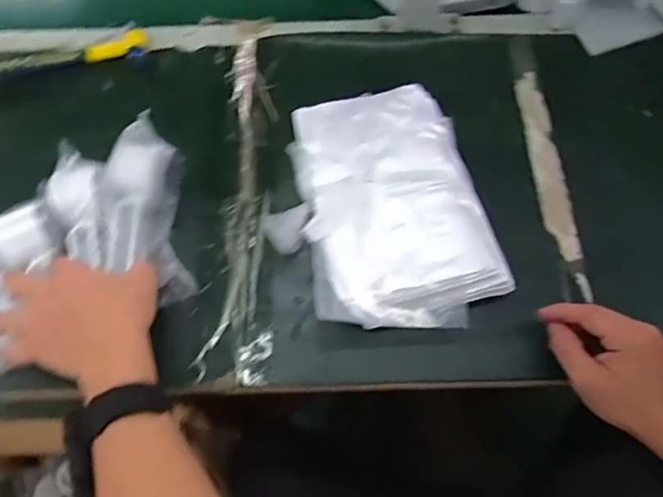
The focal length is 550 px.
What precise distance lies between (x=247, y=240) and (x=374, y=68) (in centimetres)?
25.5

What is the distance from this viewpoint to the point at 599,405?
0.44 metres

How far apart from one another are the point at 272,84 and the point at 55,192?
0.828 ft

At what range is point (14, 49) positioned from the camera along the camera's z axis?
0.64 m

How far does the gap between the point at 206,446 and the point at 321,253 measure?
0.28 meters

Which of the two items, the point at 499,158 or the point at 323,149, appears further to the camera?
the point at 499,158

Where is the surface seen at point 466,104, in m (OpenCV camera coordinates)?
(0.150, -0.160, 0.616)

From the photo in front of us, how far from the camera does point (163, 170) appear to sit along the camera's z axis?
1.711 feet

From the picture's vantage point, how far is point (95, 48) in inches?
24.87

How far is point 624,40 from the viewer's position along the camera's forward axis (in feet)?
2.36

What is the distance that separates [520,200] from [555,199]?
36 millimetres

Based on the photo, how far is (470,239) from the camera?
1.647 feet

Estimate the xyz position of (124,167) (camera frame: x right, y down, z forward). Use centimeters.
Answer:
(-19.2, -7.5, 51.5)

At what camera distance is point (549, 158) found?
0.56 m

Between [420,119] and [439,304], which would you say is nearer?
[439,304]

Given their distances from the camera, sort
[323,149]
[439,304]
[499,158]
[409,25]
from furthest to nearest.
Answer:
[409,25] → [499,158] → [323,149] → [439,304]

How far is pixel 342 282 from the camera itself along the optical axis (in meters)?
0.47

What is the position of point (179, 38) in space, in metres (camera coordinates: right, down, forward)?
(-0.178, -0.246, 0.647)

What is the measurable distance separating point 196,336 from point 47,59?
15.17 inches

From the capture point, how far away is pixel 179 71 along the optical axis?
0.64 metres

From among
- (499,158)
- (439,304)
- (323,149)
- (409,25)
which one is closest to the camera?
(439,304)

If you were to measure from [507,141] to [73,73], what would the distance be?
49.7 cm

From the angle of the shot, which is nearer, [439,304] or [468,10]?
[439,304]
